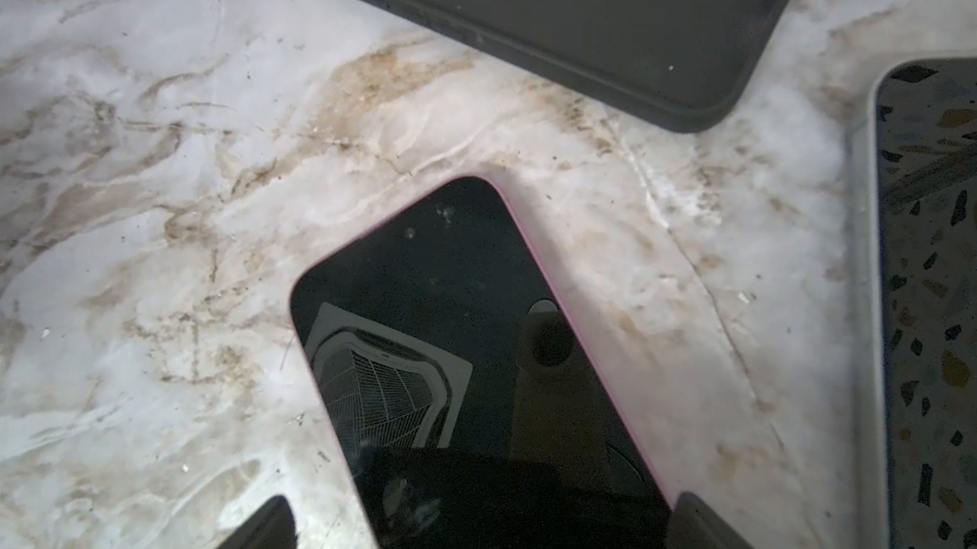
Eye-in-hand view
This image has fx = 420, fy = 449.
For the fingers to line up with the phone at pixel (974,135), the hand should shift 12 centimetres right.
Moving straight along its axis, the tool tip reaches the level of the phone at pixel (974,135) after 4 centimetres.
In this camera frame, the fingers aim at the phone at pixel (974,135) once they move up.
